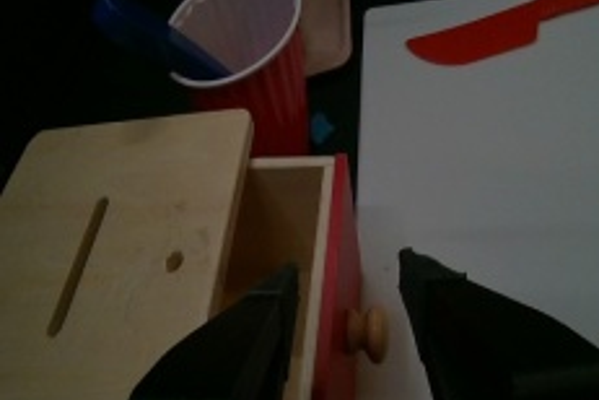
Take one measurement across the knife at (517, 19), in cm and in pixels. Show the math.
Actual span ≈ 3.4 cm
Opposite edges: (513, 6), (525, 43)
Apparent span = √((525 - 513)² + (43 - 6)²) = 39 px
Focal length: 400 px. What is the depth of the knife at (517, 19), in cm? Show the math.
Distance = focal length × actual span / apparent span = 400 × 3.4 / 39 = 34.9 cm
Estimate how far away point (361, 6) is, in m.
0.399
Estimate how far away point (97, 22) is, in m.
0.197
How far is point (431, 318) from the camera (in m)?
0.112
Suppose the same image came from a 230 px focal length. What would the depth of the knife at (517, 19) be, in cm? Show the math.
Distance = focal length × actual span / apparent span = 230 × 3.4 / 39 = 20.1 cm
